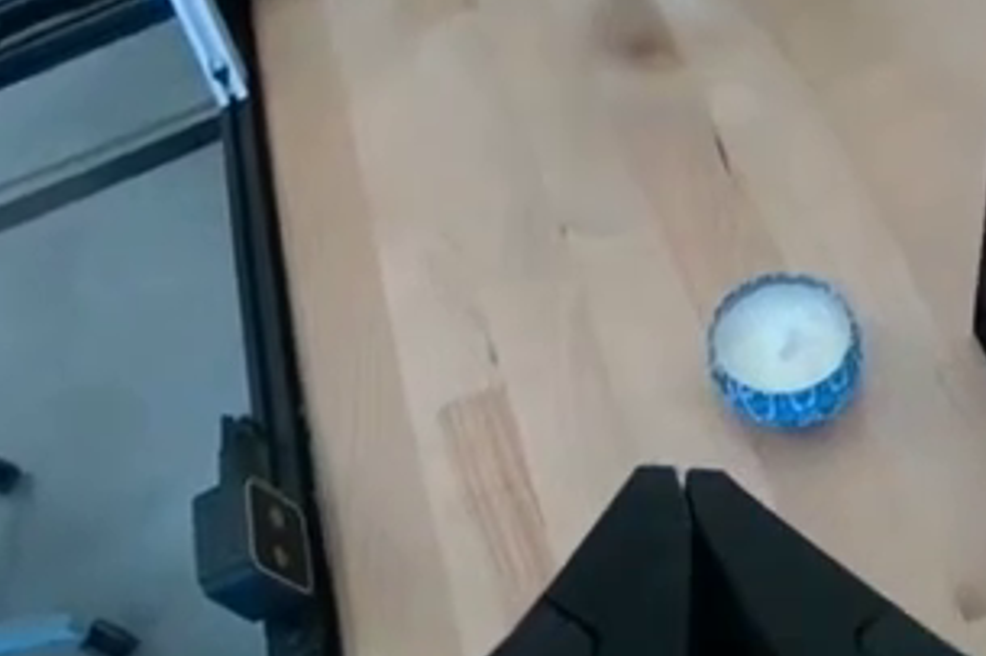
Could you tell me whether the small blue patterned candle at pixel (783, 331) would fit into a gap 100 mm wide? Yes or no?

yes

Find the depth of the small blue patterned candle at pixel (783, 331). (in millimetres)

433 mm

